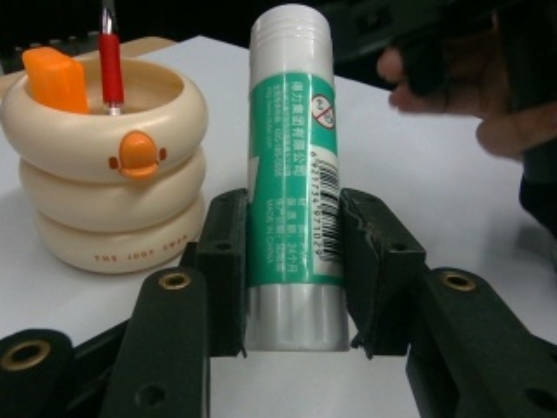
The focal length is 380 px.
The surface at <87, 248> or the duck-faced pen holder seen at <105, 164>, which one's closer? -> duck-faced pen holder seen at <105, 164>
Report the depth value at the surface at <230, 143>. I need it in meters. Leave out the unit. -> 0.357
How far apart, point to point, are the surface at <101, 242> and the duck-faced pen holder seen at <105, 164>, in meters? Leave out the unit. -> 0.052
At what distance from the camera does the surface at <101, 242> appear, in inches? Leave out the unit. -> 7.8
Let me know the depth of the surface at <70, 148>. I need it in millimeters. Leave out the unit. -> 161
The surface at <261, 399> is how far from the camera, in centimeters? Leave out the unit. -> 17.8
